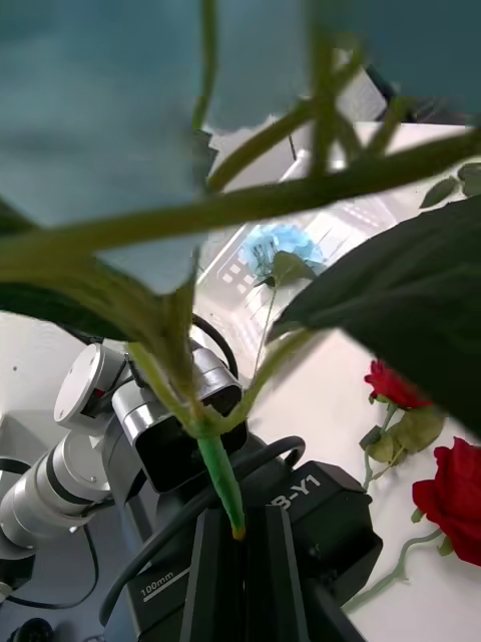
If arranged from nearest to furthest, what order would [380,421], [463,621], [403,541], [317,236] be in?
[463,621]
[403,541]
[380,421]
[317,236]

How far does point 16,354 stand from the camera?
93.89 inches

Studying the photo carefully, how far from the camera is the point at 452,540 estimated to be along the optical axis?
12.57 inches

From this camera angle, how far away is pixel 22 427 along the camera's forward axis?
2615 millimetres

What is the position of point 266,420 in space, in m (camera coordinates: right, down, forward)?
(0.048, 0.154, 0.617)

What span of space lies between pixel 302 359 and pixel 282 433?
0.398 ft

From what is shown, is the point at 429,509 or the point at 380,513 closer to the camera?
the point at 429,509

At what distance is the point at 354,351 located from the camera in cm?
55.1

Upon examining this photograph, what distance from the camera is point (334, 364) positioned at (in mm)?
569

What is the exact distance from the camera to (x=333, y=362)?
57.3 centimetres

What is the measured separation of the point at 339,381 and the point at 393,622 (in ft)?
0.89

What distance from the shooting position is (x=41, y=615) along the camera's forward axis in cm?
219.0

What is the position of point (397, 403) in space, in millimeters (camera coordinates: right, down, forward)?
(175, 88, 426)

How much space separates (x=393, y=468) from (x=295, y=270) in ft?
1.20

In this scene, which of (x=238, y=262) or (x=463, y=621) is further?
(x=238, y=262)

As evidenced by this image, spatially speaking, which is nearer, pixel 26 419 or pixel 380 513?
pixel 380 513

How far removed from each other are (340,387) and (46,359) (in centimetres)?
233.8

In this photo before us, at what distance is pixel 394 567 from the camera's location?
1.237ft

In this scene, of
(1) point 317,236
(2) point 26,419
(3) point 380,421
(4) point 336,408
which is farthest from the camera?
(2) point 26,419

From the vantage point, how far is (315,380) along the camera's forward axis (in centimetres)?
58.1

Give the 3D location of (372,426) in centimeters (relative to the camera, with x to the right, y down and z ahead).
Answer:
(16.4, 12.6, 47.2)

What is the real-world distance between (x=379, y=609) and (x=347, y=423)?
19.4 cm

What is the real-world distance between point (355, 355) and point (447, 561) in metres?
0.26
